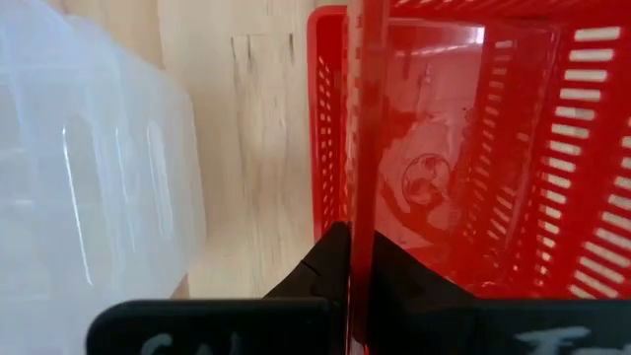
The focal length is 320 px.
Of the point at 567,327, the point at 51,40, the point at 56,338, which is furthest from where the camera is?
the point at 56,338

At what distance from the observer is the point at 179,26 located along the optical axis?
0.200m

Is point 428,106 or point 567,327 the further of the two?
point 428,106

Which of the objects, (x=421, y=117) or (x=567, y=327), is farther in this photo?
(x=421, y=117)

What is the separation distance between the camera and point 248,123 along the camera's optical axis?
20.9 cm

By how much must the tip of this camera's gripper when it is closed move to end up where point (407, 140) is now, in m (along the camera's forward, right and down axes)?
(0.033, 0.030, -0.037)

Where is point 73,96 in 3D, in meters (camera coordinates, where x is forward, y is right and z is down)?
(0.207, -0.160, -0.056)

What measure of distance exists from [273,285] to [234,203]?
65 millimetres

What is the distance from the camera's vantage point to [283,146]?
0.693 feet

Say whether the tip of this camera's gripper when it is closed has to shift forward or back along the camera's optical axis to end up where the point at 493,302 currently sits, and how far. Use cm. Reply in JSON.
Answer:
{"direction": "back", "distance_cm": 7.4}

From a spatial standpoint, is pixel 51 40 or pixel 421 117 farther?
pixel 51 40

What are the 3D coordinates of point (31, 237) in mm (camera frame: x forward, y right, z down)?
(220, -201, 39)

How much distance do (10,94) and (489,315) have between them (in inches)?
11.34

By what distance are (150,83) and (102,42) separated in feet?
0.127

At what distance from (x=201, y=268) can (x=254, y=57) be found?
0.485 feet

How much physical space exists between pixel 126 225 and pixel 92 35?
125 mm

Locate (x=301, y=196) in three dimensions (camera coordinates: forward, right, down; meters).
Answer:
(0.216, -0.012, 0.011)

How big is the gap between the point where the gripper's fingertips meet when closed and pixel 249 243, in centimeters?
12.8

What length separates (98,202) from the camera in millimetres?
217

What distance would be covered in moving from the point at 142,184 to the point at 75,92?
7.3 cm

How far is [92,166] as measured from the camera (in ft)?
0.700

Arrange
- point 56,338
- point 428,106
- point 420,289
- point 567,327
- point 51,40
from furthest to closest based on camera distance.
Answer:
point 56,338 → point 51,40 → point 428,106 → point 420,289 → point 567,327

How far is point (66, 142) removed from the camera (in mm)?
211

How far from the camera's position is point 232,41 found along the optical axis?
0.662ft

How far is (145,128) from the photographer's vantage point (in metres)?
0.210

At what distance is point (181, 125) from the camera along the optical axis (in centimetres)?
20.9

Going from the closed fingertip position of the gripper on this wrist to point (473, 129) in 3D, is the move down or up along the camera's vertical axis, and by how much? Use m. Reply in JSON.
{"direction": "up", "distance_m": 0.043}
